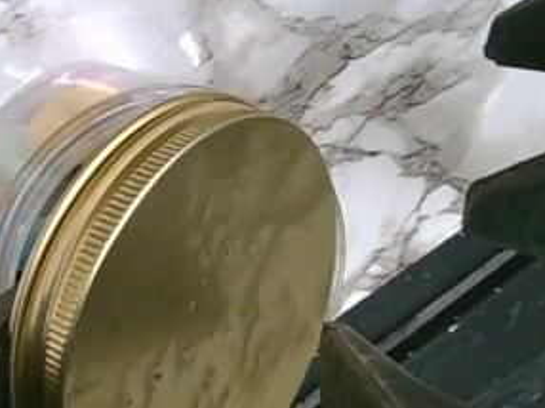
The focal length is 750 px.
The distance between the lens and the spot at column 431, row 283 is 12 inches.
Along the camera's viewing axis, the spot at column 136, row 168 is 5 inches out.
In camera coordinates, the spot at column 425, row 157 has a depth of 11 inches.
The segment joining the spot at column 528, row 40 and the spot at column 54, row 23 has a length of 5 inches.
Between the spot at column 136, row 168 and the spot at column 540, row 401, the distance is 11 inches.
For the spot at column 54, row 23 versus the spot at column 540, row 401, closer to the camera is the spot at column 54, row 23.
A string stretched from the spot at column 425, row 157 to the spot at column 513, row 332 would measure 4 inches.
